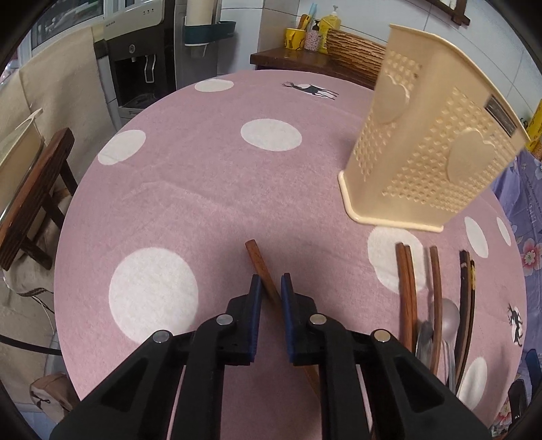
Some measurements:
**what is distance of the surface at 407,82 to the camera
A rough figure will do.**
0.08m

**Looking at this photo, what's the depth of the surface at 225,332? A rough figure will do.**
0.07m

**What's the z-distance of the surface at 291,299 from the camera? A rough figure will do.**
0.09m

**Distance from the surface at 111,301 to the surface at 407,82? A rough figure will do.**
0.25m

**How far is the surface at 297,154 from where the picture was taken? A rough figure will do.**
0.21m

